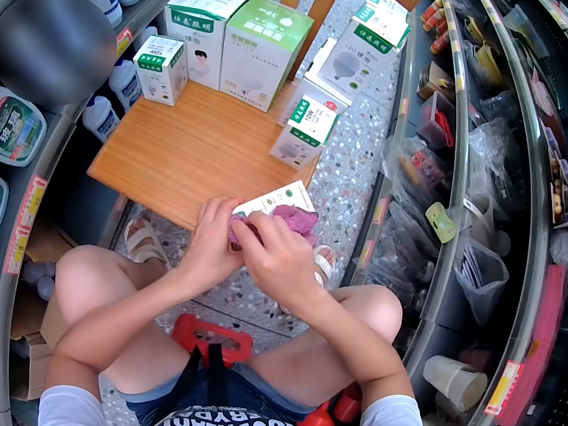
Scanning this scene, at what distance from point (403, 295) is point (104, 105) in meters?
0.972

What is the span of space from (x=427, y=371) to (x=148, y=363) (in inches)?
23.29

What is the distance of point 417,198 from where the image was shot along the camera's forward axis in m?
0.872

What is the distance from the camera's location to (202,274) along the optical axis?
30.4 centimetres

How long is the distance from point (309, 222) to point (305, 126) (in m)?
0.132

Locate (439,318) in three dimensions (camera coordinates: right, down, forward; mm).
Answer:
(364, 233, 486)

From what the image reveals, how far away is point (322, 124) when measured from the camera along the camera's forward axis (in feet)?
1.146

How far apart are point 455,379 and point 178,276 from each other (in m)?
0.557

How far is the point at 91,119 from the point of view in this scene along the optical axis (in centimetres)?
45.1

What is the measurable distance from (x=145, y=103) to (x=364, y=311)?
536mm

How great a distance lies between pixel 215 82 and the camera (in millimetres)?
417

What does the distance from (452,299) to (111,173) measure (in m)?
0.759

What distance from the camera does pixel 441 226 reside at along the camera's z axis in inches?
22.48

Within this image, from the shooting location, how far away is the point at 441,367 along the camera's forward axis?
40.7 centimetres

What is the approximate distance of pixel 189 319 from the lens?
2.328ft

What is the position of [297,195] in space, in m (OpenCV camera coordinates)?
(0.020, -0.026, 0.381)

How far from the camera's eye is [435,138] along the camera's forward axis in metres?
0.911

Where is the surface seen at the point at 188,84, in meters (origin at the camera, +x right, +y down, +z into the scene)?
(-0.172, -0.243, 0.424)
